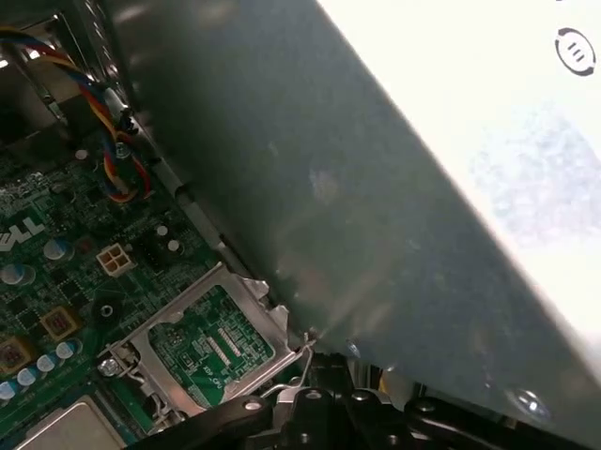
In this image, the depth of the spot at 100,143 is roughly 16.4 centimetres.
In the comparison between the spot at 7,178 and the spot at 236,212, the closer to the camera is the spot at 236,212.
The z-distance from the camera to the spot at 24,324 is 14.4 centimetres.
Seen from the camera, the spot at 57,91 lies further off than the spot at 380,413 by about 4.0 centimetres.
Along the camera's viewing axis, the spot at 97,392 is 14.4 centimetres out.
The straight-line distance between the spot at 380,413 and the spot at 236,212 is 7.7 centimetres.
